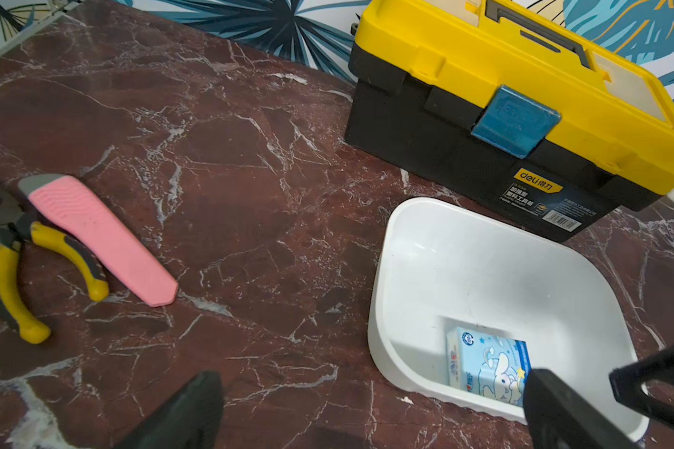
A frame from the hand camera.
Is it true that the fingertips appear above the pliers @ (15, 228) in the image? No.
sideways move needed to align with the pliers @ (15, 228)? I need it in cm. Looks like 27.7 cm to the left.
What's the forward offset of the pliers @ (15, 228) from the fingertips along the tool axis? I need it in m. About 0.151 m.
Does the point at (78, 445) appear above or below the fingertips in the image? The point at (78, 445) appears below the fingertips in the image.
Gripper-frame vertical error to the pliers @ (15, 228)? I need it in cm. It's 4.1 cm down.
